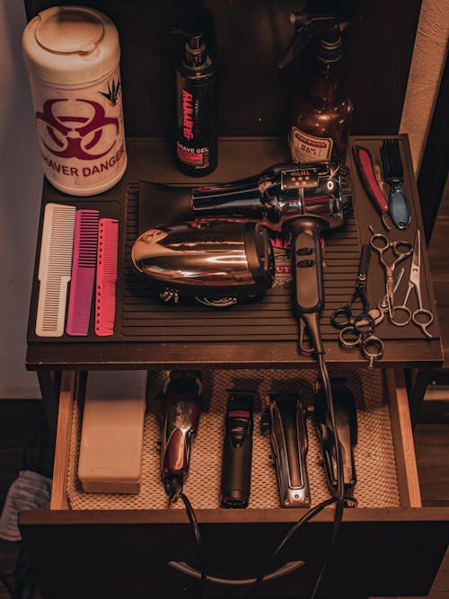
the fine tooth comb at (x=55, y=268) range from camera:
1.6 m
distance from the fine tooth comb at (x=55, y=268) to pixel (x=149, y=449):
0.3 m
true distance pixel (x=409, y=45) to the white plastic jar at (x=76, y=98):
0.4 m
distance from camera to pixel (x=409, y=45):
1.7 m
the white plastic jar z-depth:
1.5 m
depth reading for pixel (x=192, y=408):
1.7 m
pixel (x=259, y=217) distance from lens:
1.6 m
